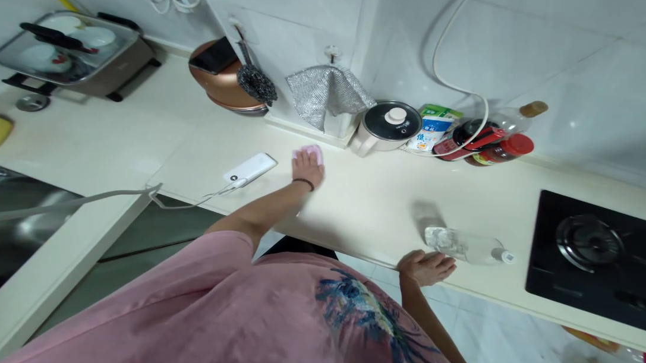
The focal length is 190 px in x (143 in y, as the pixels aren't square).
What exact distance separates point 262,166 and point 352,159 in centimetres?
28.6

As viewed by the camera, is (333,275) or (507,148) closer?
(333,275)

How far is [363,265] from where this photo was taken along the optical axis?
54.07 inches

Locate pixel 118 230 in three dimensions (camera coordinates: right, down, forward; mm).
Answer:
(-605, 189, 622)

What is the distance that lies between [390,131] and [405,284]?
55.1 centimetres

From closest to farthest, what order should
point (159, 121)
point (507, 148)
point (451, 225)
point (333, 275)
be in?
point (333, 275) → point (507, 148) → point (451, 225) → point (159, 121)

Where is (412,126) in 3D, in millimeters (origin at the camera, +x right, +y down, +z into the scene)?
(267, -216, 532)

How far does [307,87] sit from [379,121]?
297mm

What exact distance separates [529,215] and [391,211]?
469 millimetres

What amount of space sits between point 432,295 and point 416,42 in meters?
1.896

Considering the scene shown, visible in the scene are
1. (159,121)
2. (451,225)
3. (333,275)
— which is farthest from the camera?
(159,121)

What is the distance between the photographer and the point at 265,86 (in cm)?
38.3

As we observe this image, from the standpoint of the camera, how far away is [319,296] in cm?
20.5

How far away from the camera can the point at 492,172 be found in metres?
0.596

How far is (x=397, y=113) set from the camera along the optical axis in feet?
1.531

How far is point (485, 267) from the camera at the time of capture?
55.6cm

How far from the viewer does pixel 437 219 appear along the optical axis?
1.869 ft

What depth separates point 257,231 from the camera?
37.7 cm

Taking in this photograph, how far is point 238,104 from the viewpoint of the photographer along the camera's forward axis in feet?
1.844

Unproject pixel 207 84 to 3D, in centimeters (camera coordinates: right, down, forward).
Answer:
(-29.3, -32.7, 48.4)

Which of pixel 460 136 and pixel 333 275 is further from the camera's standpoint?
pixel 460 136

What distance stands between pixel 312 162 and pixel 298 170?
0.053 m

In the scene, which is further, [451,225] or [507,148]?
[451,225]
